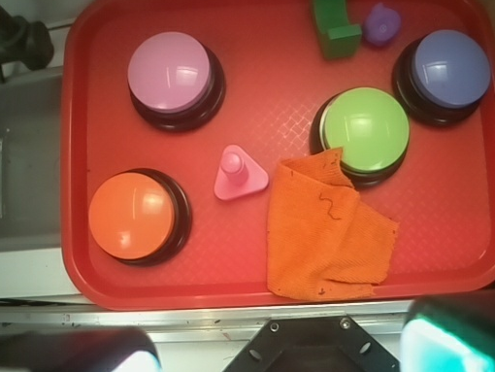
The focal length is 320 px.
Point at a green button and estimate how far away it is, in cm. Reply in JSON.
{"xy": [367, 128], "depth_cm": 26.1}
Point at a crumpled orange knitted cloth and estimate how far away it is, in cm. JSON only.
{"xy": [320, 233], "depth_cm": 26.6}
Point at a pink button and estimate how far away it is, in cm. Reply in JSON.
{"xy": [170, 72], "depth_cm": 26.3}
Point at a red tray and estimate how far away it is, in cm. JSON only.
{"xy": [447, 188], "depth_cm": 29.7}
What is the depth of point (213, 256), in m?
0.29
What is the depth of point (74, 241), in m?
0.28
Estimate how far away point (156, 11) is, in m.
0.30
